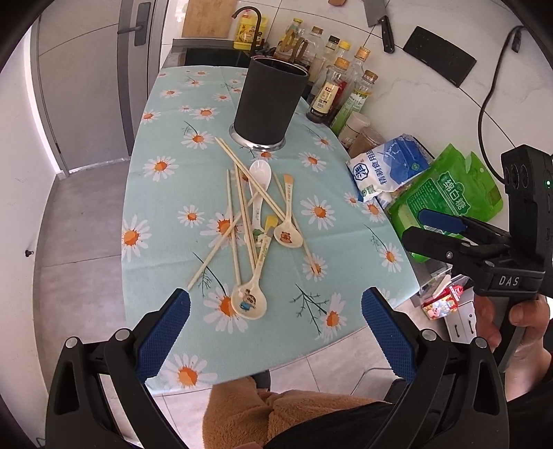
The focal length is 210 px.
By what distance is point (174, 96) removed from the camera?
423 mm

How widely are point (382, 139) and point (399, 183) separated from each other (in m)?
0.133

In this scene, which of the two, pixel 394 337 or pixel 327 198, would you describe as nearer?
pixel 394 337

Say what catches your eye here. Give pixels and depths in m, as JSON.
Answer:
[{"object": "bear spoon", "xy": [288, 238], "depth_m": 0.305}, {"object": "black utensil holder", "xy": [270, 100], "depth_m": 0.308}, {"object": "daisy cloth", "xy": [166, 207], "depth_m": 0.273}, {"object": "cartoon spoon", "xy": [249, 302], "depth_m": 0.241}, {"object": "white spoon", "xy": [259, 172], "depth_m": 0.329}]

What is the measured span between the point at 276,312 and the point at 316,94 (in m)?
0.608

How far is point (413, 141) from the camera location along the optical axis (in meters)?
0.360

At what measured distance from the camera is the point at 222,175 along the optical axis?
0.332 meters

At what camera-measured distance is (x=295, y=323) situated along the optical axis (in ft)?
0.810

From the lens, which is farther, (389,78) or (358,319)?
(389,78)

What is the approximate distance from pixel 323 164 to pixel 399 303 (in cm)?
31.3

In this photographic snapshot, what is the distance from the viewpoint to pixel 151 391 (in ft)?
0.498

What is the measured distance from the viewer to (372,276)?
32.0 cm

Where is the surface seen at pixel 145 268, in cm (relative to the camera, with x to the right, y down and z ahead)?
(-16.2, 4.6, 22.2)

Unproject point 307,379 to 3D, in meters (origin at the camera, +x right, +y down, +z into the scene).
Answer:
(0.165, 0.827, 0.979)

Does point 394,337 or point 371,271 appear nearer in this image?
point 394,337

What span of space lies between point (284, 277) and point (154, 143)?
1.087 feet

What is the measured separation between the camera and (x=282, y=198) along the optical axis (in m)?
0.345

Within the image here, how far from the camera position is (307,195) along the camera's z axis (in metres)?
0.365
